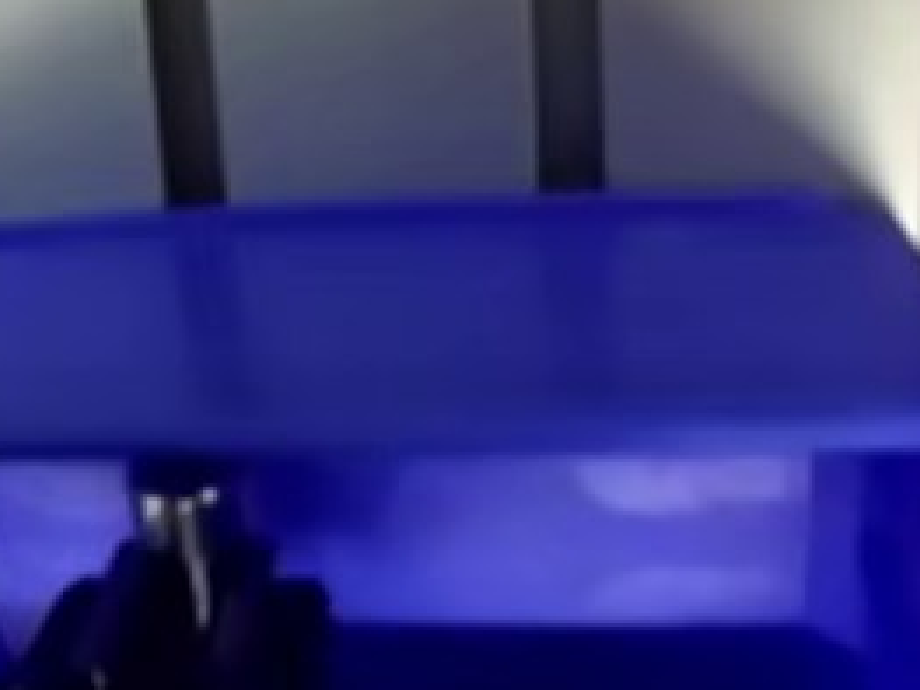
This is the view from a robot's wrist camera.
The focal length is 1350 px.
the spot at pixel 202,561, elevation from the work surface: 0.028 m
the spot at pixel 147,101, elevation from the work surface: 0.000 m
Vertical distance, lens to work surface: 0.168 m
